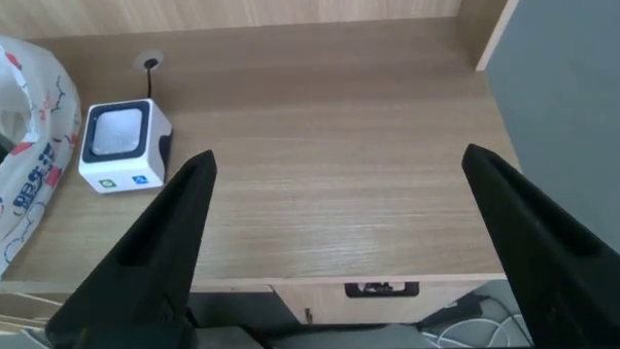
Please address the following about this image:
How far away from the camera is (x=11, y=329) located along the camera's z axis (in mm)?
1092

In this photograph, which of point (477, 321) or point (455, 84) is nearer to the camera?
point (455, 84)

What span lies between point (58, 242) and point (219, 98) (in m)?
0.300

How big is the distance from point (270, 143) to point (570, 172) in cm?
122.7

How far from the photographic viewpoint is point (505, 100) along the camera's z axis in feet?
4.600

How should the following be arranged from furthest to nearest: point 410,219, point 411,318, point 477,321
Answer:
1. point 477,321
2. point 411,318
3. point 410,219

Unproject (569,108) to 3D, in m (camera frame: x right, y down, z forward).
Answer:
(1.049, -0.267, 1.355)

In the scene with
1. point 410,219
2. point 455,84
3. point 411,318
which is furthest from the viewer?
point 411,318

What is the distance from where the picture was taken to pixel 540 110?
1359mm

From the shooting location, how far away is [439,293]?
534mm

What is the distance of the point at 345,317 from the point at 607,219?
0.993 metres

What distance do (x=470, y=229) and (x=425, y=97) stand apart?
0.215m

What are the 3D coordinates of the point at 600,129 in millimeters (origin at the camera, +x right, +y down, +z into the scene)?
(1124, -175, 1293)

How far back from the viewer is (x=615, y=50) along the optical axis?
4.946ft

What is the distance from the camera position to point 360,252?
1.307ft

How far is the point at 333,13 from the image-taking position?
60.8 cm

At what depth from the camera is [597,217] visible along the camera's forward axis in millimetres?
1116

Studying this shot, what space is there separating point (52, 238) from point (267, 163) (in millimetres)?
297

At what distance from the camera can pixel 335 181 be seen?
45.0cm

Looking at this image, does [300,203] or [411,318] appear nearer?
[300,203]

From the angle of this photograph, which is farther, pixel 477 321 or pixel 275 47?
pixel 477 321

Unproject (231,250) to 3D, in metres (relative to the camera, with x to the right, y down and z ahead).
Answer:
(-0.097, 0.093, 0.411)

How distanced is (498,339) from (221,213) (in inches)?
37.43
